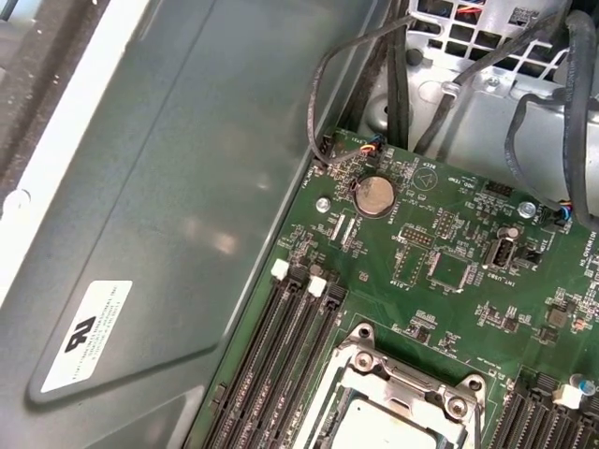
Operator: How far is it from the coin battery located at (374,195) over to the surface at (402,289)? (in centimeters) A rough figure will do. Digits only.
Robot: 4
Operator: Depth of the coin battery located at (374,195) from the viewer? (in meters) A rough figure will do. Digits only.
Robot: 0.15
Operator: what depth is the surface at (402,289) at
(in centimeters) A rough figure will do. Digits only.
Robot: 15
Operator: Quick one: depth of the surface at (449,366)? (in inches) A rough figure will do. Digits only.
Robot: 6
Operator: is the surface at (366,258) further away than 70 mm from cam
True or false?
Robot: True.
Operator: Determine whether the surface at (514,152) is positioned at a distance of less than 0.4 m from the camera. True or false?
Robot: True.
